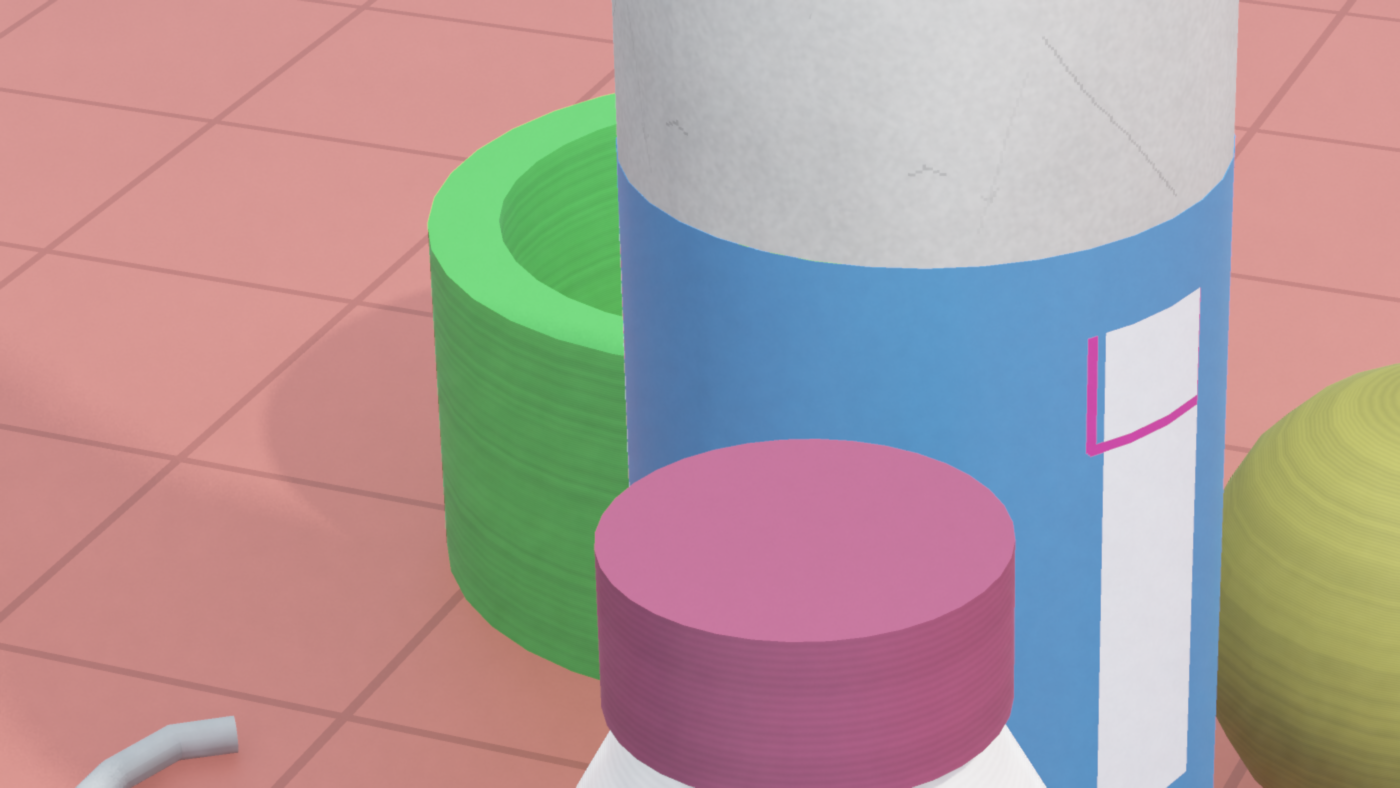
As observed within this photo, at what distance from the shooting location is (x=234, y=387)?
2.051 ft

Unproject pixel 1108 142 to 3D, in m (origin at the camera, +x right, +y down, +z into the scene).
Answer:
(0.037, -0.023, 0.385)

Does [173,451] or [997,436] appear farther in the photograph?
[173,451]

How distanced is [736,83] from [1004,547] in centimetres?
9.5

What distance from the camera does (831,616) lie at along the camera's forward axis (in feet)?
0.957

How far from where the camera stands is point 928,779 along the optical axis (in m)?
0.297

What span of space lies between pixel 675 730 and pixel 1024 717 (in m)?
0.118

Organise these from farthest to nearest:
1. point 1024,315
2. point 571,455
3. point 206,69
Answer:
point 206,69
point 571,455
point 1024,315

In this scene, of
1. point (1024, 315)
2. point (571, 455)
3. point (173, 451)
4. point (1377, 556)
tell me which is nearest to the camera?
point (1024, 315)

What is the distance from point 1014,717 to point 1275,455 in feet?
0.307

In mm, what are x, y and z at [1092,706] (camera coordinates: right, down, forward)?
(38, 30, 411)

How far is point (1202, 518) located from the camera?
0.416m

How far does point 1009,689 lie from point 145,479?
1.029ft

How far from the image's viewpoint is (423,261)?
0.663 m

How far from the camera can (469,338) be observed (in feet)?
1.781

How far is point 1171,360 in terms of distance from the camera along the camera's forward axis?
40.1cm

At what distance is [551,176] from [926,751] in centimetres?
29.3

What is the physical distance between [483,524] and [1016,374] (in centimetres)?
17.3

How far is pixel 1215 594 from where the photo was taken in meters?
0.426

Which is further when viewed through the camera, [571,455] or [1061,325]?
[571,455]

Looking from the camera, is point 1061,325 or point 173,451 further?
point 173,451

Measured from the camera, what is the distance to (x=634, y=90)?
1.307 feet

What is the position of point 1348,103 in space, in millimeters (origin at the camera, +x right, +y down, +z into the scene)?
(109, -49, 709)
